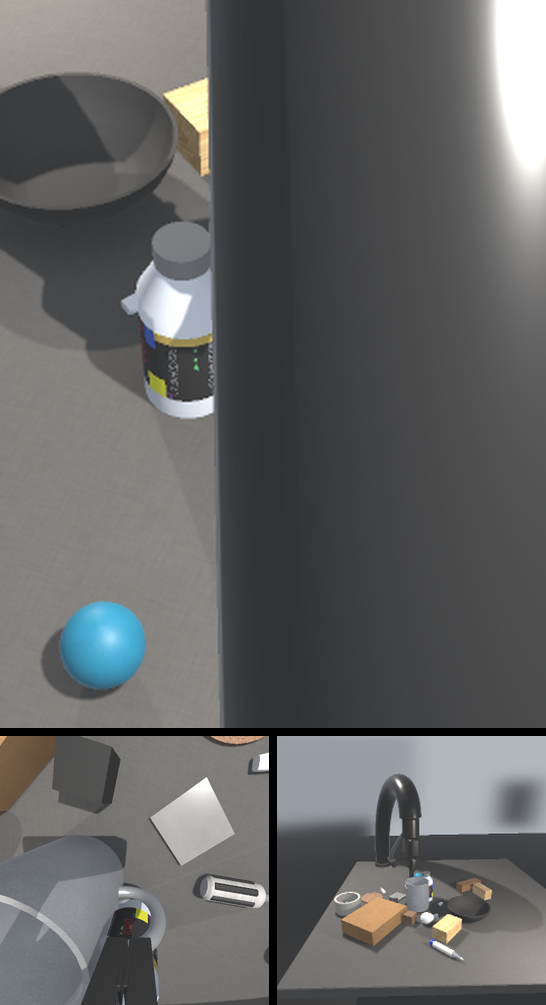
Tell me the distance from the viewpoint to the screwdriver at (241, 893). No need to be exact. 14 cm
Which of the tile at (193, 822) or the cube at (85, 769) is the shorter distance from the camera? The cube
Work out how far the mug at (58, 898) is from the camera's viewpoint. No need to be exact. 7 cm
